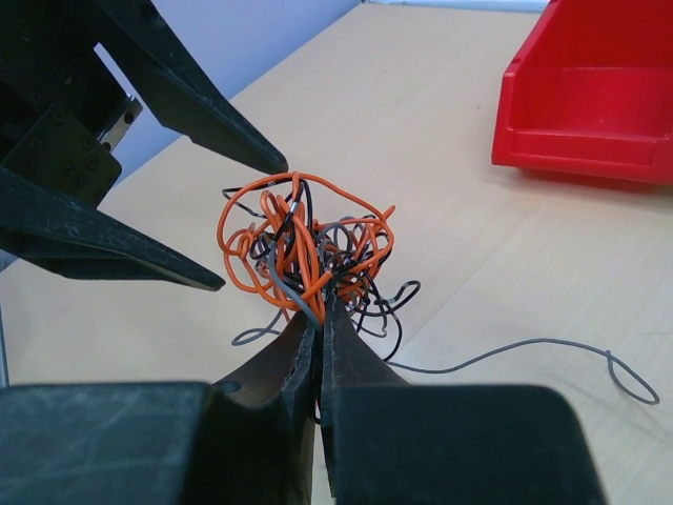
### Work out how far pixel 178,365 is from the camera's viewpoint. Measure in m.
0.345m

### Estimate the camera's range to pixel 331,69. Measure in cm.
58.9cm

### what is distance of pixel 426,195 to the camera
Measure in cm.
37.0cm

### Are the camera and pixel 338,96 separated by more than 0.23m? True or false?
true

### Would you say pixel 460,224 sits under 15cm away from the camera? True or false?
false

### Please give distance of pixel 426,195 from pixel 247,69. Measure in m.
0.474m

